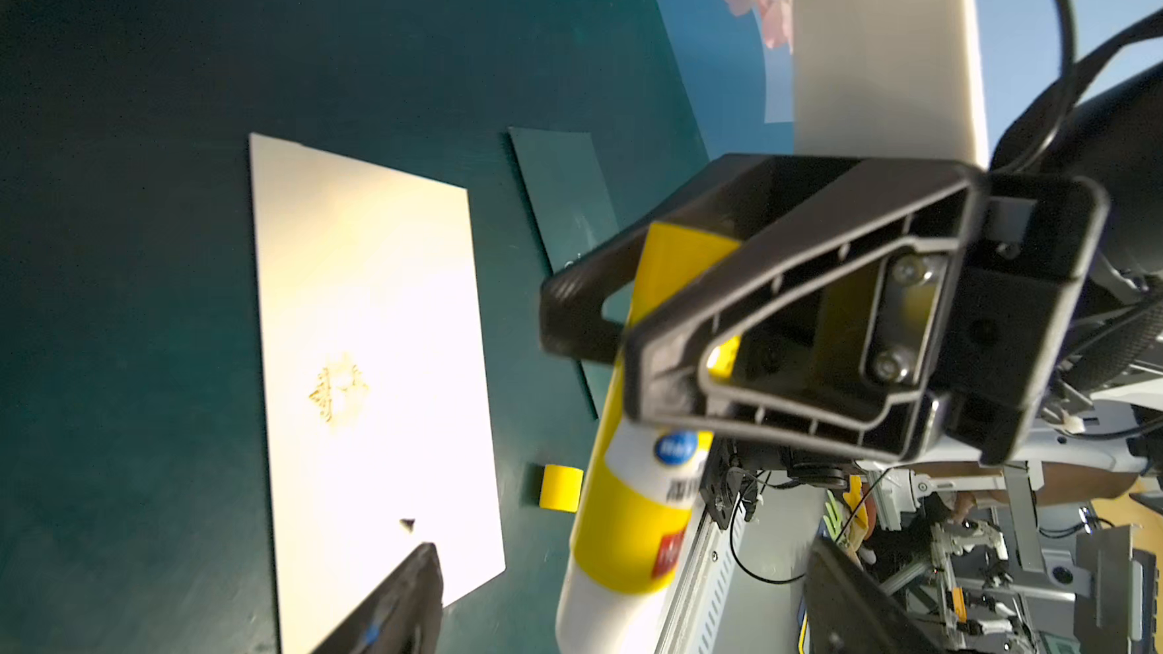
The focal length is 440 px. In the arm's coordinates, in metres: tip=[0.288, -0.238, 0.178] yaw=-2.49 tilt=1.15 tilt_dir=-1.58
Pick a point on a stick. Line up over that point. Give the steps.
Stick: pixel (628, 522)
Going straight down, the gripper lands at: (616, 538)
Error right in the picture ≈ 0.001 m
Error up in the picture ≈ 0.003 m
Picture right, in the arm's axes = (cos(yaw), sin(yaw)) = (cos(-2.49), sin(-2.49)) = (-0.795, -0.606)
Picture up, in the arm's axes = (-sin(yaw), cos(yaw)) = (0.606, -0.795)
Move = error right · picture right + error up · picture up = 0.001 · (-0.795, -0.606) + 0.003 · (0.606, -0.795) = (0.001, -0.003) m
Goal = tip + move = (0.288, -0.238) + (0.001, -0.003) = (0.289, -0.241) m
Distance to move = √(0.001² + (-0.003)²) = 0.003 m
Lined up to begin with (within 0.02 m)? 0.003 < 0.02, so yes
